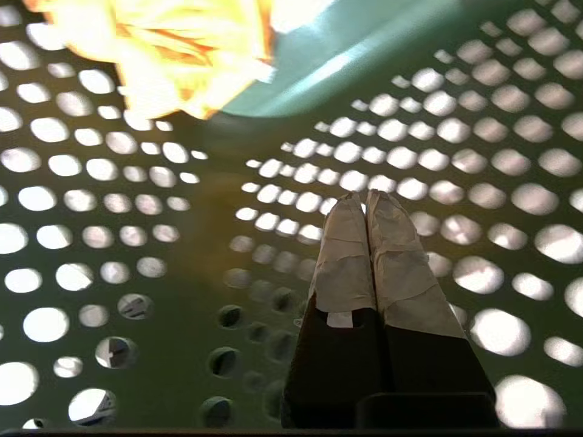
### What distance is the point at (344, 40) from the camera at in mm? A rough figure will do.
293 mm

### Range to the point at (399, 37) in mm? A rough figure will do.
285 mm

### When you look at this picture and think about how far things are from the camera, which would you say is nearer, the point at (385, 79) or the point at (417, 121)?
The point at (417, 121)

